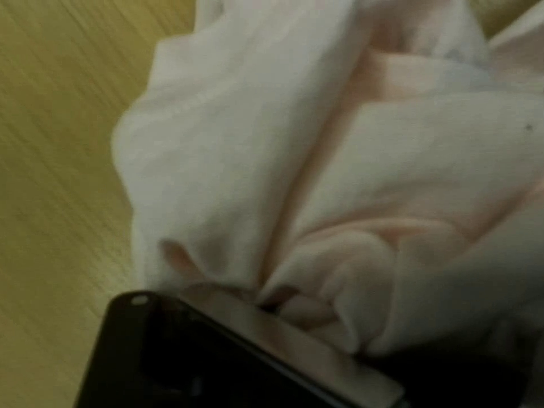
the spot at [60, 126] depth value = 15.3 centimetres
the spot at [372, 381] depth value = 7.9 centimetres
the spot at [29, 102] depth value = 15.2 centimetres
